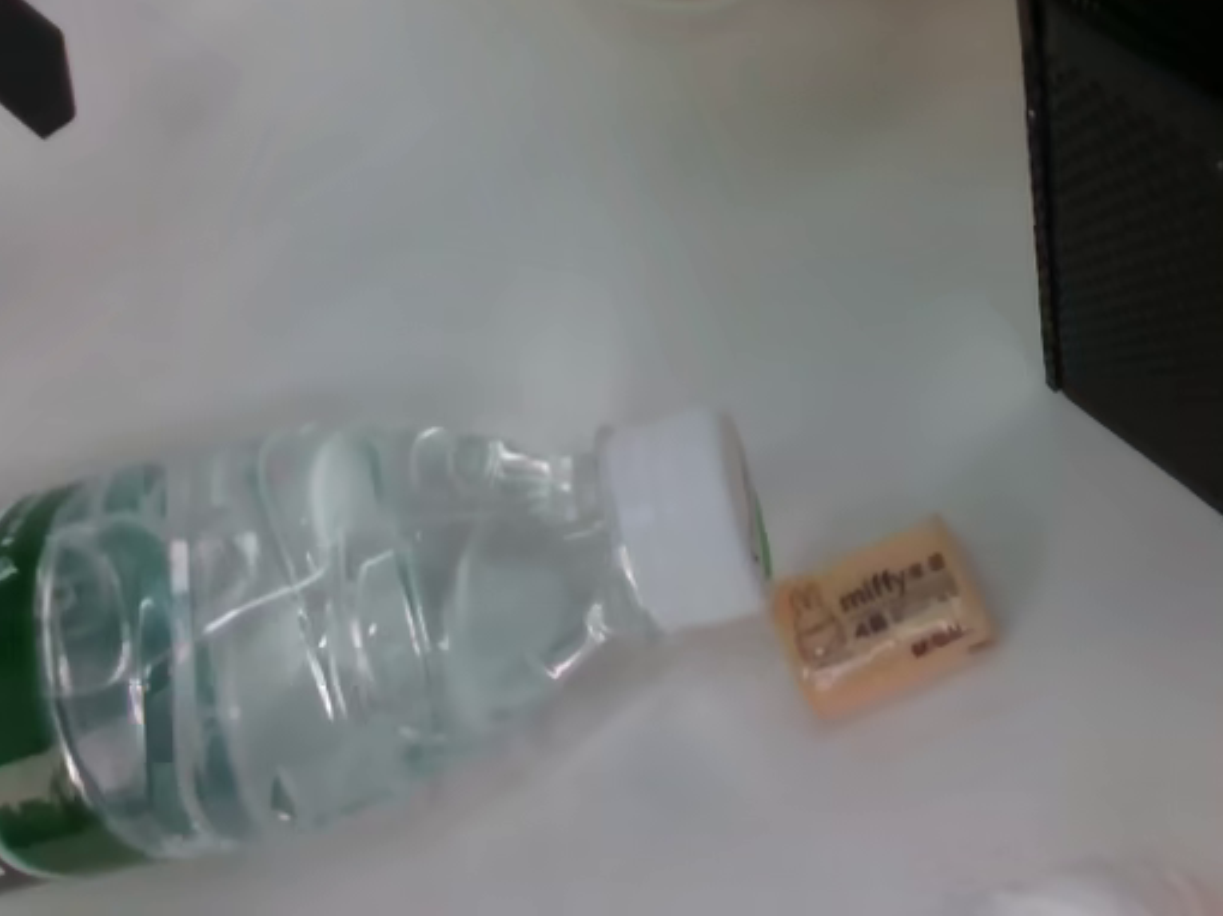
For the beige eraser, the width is 3cm.
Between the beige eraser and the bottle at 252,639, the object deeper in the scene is the beige eraser.
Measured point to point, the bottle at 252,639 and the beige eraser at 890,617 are 9cm apart.
